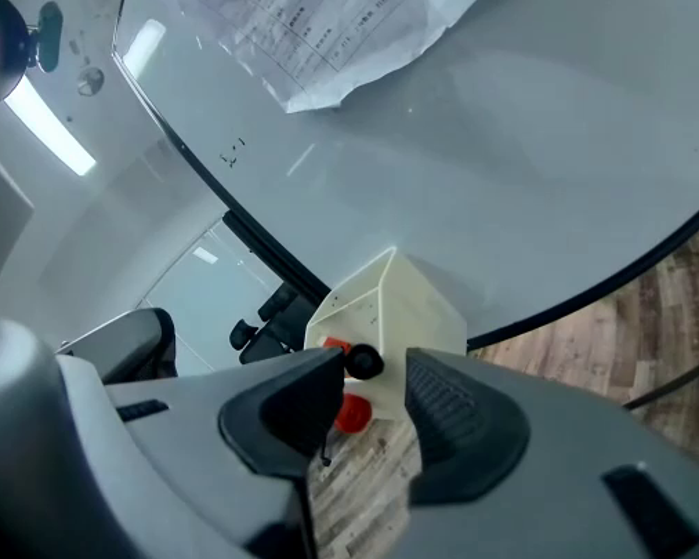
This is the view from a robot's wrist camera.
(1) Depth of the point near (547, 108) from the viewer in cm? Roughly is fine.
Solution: 6
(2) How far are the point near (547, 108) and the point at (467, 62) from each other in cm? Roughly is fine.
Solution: 5
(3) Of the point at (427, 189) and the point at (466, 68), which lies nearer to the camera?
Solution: point at (466, 68)
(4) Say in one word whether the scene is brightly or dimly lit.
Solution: Brightly
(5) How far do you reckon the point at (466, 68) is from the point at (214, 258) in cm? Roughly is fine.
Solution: 278
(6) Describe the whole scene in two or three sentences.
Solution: A gripper's two grey fingers with black pads point toward a cream-coloured open container at the dark edge of a pale, glossy surface. A crumpled sheet of printed paper lies on that surface, and wood-patterned flooring shows below. The view is tilted, with bright ceiling lights and dark furniture in the background.
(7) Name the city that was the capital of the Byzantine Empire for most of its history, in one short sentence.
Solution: Constantinople was the capital of the Byzantine Empire for most of its history.
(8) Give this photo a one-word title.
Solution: Gripper
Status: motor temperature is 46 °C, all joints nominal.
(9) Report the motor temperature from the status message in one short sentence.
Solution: The motor temperature is 46 °C.
